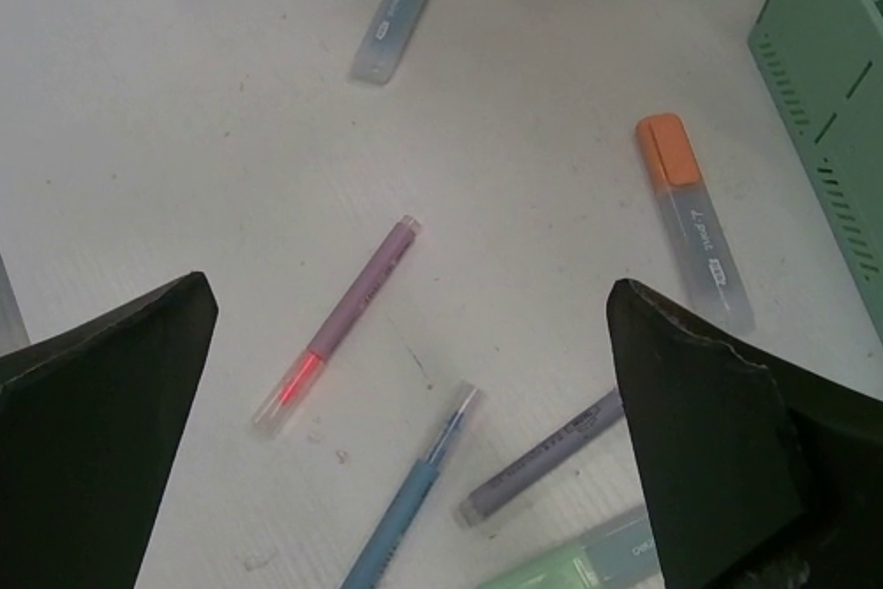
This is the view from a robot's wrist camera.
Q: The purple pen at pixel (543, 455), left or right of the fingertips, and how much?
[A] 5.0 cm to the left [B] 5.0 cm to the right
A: B
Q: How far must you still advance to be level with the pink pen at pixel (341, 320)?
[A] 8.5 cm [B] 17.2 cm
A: A
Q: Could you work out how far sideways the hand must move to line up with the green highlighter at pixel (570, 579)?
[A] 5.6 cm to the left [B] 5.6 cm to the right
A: B
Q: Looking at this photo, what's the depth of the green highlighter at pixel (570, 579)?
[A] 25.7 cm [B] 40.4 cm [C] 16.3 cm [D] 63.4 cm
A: A
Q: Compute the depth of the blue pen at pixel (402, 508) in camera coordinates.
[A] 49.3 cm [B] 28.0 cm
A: B
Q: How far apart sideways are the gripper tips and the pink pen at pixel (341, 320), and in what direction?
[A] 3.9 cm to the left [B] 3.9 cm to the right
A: A
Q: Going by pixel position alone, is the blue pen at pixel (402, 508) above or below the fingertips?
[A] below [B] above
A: A
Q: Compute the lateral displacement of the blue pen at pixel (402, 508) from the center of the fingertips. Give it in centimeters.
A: 0.8 cm to the left
